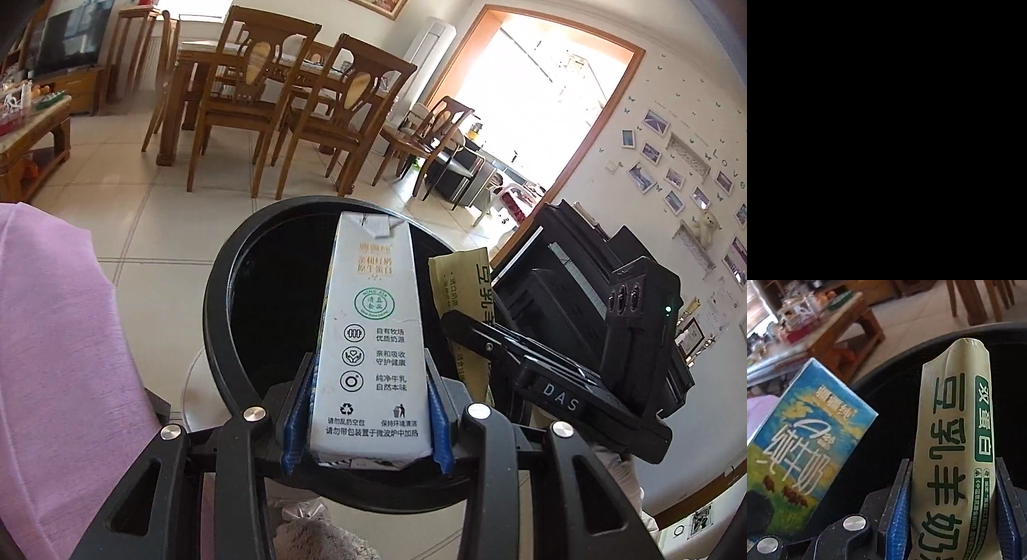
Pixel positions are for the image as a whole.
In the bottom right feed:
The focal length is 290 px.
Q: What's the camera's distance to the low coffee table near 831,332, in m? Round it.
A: 1.94 m
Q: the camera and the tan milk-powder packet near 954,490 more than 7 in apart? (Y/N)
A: N
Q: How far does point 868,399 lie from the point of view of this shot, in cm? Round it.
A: 28 cm
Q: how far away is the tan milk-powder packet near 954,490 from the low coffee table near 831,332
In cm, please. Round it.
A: 198 cm
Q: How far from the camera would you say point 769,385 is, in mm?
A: 2540 mm
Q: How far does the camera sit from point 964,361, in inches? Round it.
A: 4 in
